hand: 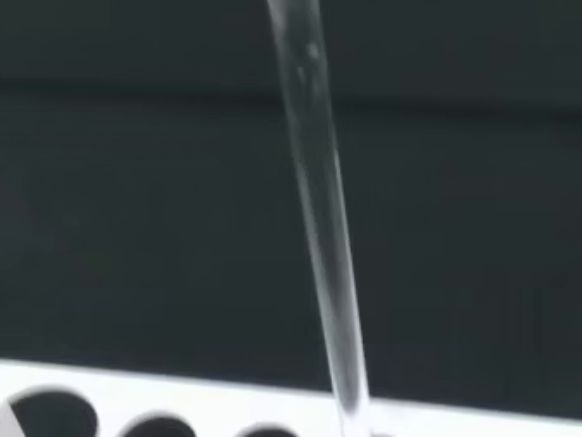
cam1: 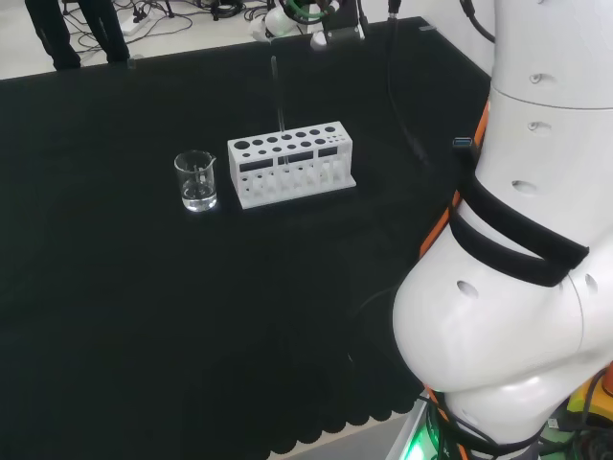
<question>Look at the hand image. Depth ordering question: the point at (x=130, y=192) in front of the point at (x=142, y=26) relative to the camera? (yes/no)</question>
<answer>yes</answer>
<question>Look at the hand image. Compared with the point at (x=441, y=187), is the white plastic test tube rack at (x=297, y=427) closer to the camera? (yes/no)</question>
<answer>yes</answer>
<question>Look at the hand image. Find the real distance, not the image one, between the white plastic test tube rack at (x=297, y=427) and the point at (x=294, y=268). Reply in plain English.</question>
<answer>Approximately 14.9 centimetres.</answer>
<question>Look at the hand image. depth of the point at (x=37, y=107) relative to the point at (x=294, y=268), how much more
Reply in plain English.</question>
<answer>About 7.2 centimetres.</answer>
